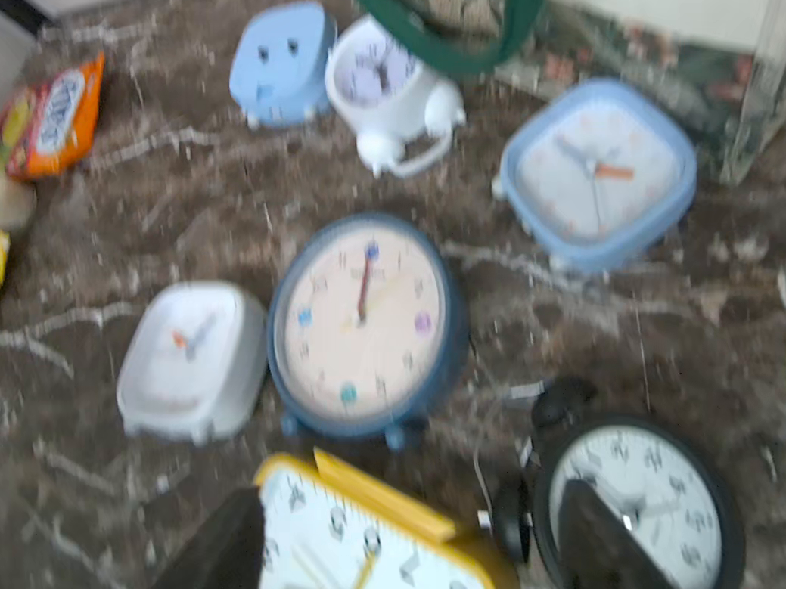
How far does the white clock at pixel (192, 373) sit to either side of the jaws? (Unit: centimetres) Just the number. Positive means right.
-14.5

Forward distance along the tool axis, fingertips to the white clock at pixel (192, 373)? (Unit: centimetres) Just the number.
19.6

